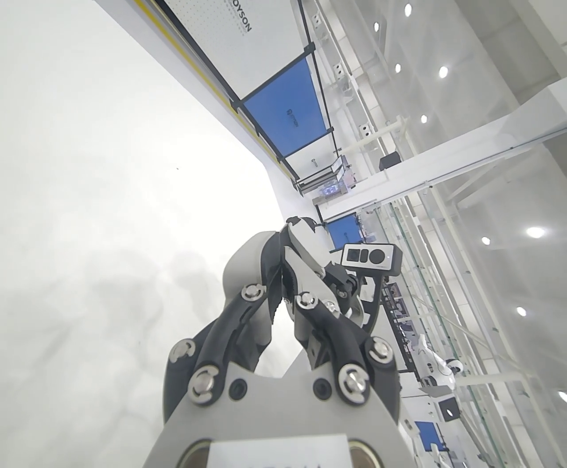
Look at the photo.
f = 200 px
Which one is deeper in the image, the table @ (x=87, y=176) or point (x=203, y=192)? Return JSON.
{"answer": "point (x=203, y=192)"}
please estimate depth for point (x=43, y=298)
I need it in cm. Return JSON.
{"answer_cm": 13.0}
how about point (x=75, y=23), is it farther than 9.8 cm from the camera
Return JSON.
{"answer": true}
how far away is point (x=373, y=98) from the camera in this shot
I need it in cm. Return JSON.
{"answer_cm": 393.9}
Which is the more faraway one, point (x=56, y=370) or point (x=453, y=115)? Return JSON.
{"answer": "point (x=453, y=115)"}
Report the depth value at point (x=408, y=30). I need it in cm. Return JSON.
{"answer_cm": 305.2}
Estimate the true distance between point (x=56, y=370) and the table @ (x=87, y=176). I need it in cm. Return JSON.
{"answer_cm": 15.1}
